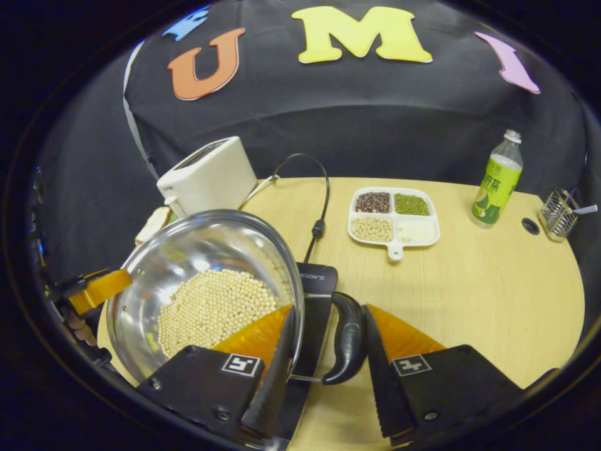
What's the distance from my viewpoint to the steel pot located at <200, 250> (meters)? 0.26 meters.
Please tell me the depth of pixel <258, 264> as seen from the camera. (Unit: meters) 0.23 meters.
Between pixel <325, 183> and the wooden table located at <487, 300>, which is at greater depth? Pixel <325, 183>.
what is distance between pixel <325, 183> and the black induction cooktop located at <315, 282>
(Unit: meters) 0.32 meters.
